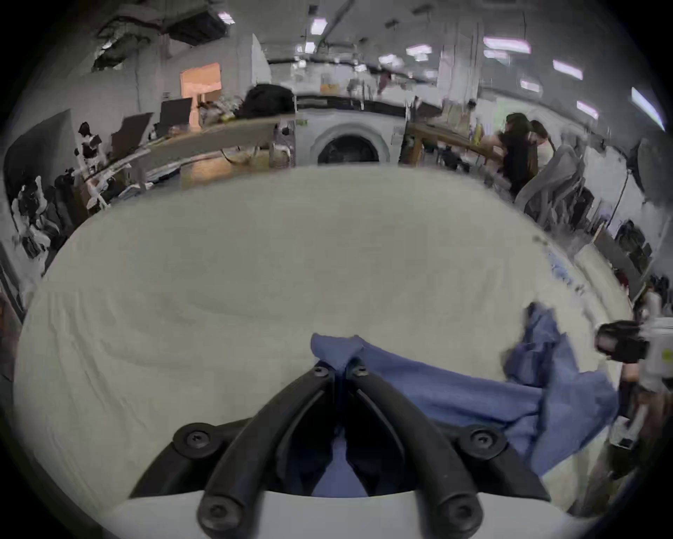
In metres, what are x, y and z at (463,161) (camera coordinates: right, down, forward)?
(2.424, -2.081, 2.969)

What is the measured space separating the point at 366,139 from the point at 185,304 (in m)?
1.052

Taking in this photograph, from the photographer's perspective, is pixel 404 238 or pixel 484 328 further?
pixel 404 238

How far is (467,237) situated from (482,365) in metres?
0.295

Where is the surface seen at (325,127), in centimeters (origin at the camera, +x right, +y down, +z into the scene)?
(-5.7, -68.1, 79.8)

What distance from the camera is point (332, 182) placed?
53.4 centimetres

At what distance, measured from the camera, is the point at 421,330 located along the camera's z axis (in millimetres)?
225

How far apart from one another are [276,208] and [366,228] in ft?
0.640

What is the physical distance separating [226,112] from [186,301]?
0.991 m

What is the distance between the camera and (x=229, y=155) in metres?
1.087

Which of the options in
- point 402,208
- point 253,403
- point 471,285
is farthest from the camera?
point 402,208

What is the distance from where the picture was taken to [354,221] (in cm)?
38.2

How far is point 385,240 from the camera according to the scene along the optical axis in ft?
1.130

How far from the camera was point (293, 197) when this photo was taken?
0.446m

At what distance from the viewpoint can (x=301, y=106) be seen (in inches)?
27.47

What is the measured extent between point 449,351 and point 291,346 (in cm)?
18.6

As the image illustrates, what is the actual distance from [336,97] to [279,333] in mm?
1004

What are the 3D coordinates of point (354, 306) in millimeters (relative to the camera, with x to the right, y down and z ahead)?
(22, 44, 243)

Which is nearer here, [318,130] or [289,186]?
[289,186]

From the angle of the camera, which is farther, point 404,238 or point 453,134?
point 453,134

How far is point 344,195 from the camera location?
0.473 m

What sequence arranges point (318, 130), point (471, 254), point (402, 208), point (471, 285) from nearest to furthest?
point (471, 285) < point (471, 254) < point (402, 208) < point (318, 130)

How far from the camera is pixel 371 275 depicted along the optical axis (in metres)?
0.281
